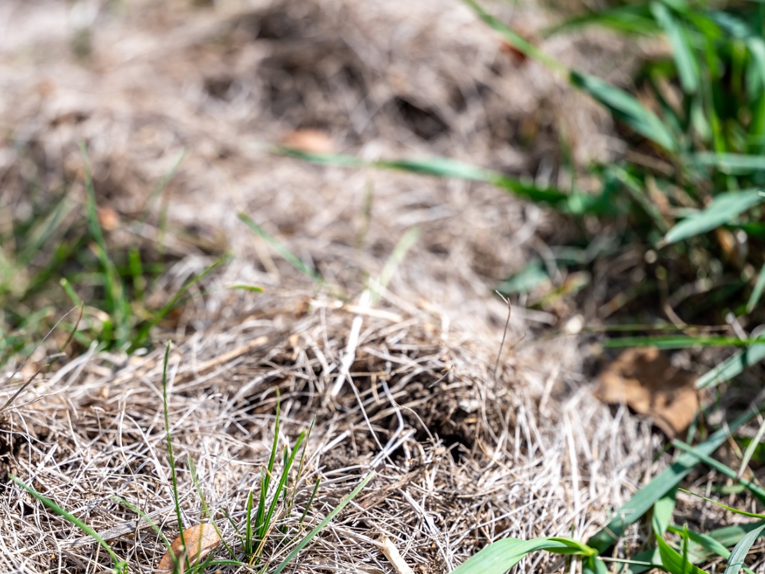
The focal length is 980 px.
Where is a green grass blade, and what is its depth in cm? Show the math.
Pixel: (661, 485)
Endpoints: (590, 546), (753, 411)
Span in pixels = √((753 − 590)² + (546 − 411)²) = 212 px
Actual span ≈ 9.3 cm
Depth = focal length × actual span ÷ span in pixels = 980 × 9.3 ÷ 212 = 43.0 cm
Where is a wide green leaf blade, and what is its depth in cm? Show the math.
Pixel: (626, 108)
Endpoints: (571, 71), (674, 143)
Span in pixels = √((674 − 571)² + (143 − 71)²) = 126 px
Actual span ≈ 7.0 cm
Depth = focal length × actual span ÷ span in pixels = 980 × 7.0 ÷ 126 = 54.4 cm
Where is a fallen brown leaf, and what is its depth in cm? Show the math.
Pixel: (650, 387)
Endpoints: (606, 366), (695, 411)
Span in pixels = √((695 − 606)² + (411 − 366)²) = 100 px
Actual span ≈ 5.0 cm
Depth = focal length × actual span ÷ span in pixels = 980 × 5.0 ÷ 100 = 49.0 cm
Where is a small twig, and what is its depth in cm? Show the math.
Pixel: (503, 339)
Endpoints: (495, 383), (506, 296)
Span in pixels = √((506 − 495)² + (383 − 296)²) = 88 px
Actual span ≈ 3.9 cm
Depth = focal length × actual span ÷ span in pixels = 980 × 3.9 ÷ 88 = 43.4 cm
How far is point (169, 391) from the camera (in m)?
0.447
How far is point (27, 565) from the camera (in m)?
0.378
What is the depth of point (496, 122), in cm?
65.1
